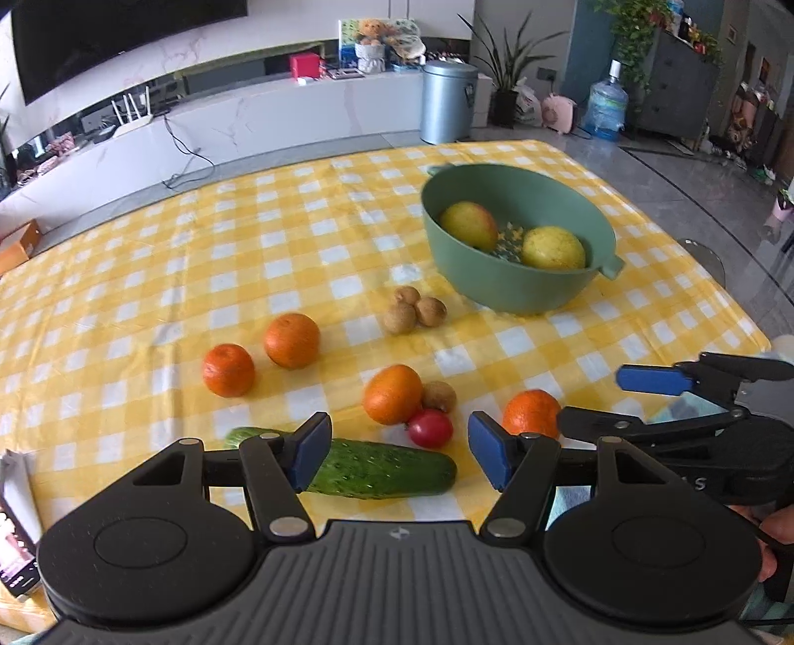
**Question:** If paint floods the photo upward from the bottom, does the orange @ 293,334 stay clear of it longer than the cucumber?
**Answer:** yes

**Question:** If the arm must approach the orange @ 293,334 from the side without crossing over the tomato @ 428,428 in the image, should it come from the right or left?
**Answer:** left

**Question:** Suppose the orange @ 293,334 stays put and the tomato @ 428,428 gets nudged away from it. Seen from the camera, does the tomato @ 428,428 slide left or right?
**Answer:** right

